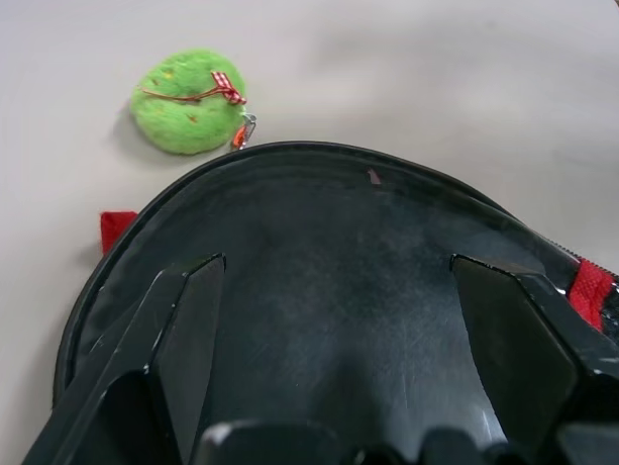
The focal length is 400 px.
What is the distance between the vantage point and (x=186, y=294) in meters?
0.071

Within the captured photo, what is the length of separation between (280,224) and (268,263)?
0.019m

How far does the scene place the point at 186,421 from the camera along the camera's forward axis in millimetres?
70

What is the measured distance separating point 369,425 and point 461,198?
108 millimetres

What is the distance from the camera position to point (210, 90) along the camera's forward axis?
0.205 m

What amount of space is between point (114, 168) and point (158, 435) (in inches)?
6.51

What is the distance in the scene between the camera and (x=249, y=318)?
0.452ft

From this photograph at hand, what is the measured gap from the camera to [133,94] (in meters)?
0.205

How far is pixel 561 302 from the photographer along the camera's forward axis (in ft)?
0.234

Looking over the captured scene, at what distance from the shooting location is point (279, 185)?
6.90 inches

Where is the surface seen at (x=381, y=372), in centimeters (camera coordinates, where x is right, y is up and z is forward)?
(2.4, -4.7, 13.4)

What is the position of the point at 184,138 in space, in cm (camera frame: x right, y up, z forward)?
(-6.1, 4.6, 19.5)

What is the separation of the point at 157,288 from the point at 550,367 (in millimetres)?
68

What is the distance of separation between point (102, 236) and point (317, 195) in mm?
90

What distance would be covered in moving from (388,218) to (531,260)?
62 millimetres

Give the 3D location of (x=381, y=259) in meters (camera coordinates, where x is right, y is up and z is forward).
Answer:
(0.029, -0.011, 0.162)

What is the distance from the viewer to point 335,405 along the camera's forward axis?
0.405ft

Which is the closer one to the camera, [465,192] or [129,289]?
[129,289]

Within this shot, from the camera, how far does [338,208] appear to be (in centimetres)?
17.7
